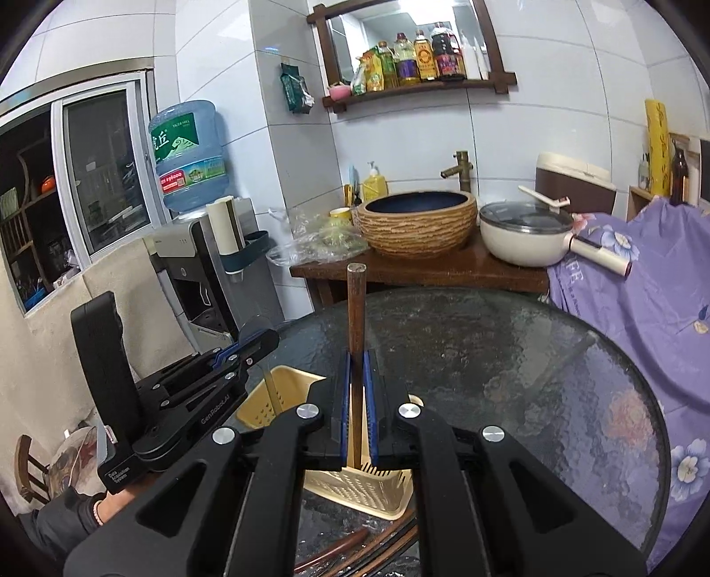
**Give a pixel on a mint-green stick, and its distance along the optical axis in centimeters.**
Not in frame.

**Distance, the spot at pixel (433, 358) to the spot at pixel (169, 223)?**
About 101.3 centimetres.

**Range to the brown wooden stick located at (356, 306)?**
About 11.3 centimetres.

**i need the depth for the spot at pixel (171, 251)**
About 80.5 centimetres.

